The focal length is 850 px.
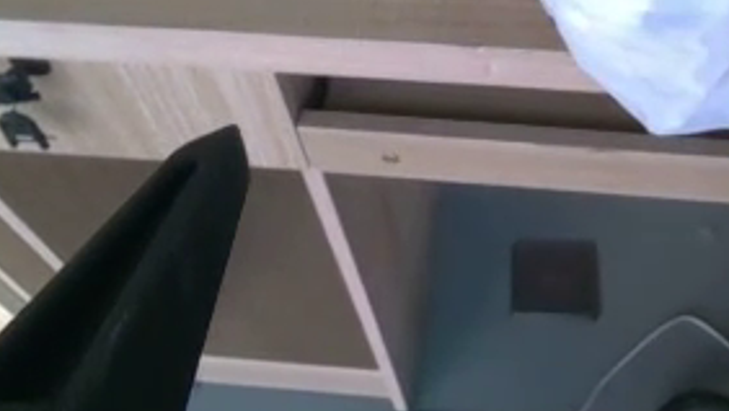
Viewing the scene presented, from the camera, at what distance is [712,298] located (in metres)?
1.001

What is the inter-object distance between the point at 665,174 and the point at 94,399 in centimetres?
44.6

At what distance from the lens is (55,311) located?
0.098 metres

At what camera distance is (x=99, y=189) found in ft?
2.634

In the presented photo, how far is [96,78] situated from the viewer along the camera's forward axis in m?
0.500

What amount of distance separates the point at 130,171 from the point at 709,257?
68.7 cm

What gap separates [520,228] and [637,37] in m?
0.781

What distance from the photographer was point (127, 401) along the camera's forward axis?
0.316 feet

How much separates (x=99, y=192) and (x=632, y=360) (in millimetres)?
609

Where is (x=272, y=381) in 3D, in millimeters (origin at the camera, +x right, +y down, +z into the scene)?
(-99, 199, 989)

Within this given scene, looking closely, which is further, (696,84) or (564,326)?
(564,326)

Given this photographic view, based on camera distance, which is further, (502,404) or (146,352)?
(502,404)

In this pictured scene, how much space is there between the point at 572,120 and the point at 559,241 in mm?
606

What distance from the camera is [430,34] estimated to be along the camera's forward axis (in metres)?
0.408

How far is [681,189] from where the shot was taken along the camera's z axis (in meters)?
0.495

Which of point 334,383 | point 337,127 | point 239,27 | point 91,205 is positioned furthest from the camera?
point 334,383

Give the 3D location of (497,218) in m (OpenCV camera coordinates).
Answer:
(0.176, 0.019, 1.105)

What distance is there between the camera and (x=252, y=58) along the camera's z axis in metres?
0.434

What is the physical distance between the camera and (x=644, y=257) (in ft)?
3.430

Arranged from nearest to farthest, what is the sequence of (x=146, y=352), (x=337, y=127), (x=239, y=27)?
1. (x=146, y=352)
2. (x=239, y=27)
3. (x=337, y=127)

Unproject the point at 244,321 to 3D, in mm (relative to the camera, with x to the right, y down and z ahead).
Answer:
(-126, 127, 954)

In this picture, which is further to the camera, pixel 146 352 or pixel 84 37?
pixel 84 37

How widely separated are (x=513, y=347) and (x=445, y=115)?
1.869 ft
